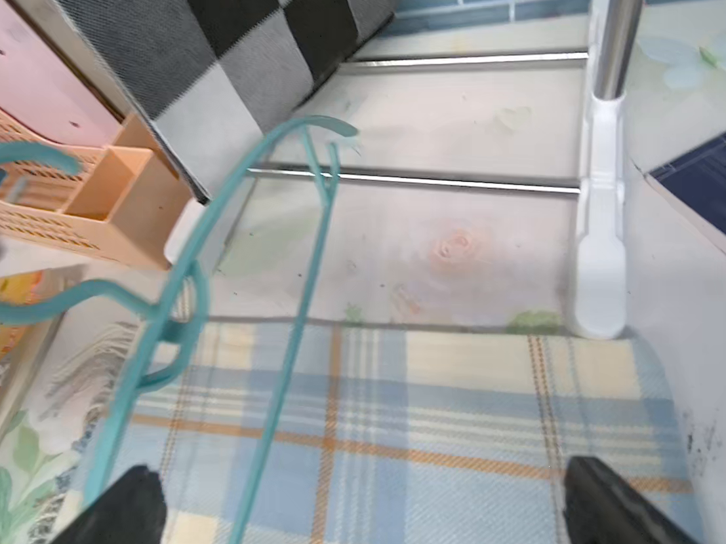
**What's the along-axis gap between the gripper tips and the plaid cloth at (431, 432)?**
152 millimetres

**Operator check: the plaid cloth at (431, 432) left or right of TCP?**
right

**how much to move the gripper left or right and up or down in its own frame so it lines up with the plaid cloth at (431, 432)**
right: 53 millimetres, down: 166 millimetres

